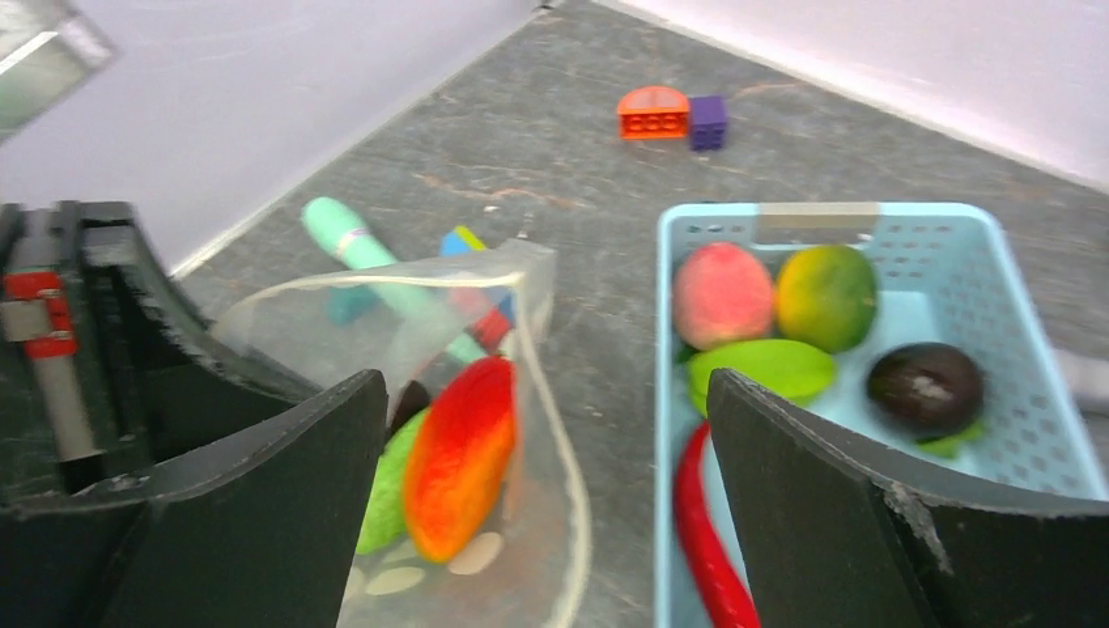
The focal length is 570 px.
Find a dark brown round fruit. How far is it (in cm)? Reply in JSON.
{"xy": [926, 385], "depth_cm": 33.1}
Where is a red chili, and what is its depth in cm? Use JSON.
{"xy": [726, 595], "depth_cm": 30.5}
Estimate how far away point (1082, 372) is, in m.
0.337
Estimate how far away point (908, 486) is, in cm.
7.2
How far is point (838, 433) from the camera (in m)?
0.097
